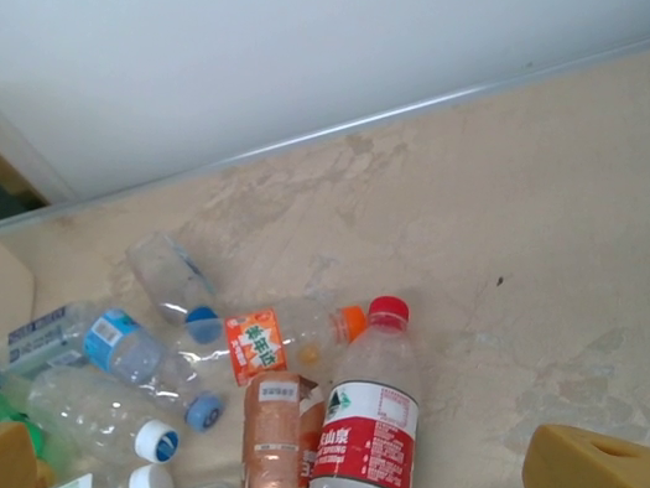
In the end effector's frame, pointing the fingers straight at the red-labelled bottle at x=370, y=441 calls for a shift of 5.6 cm to the right and 15.5 cm down.
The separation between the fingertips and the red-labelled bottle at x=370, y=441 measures 22.4 cm.
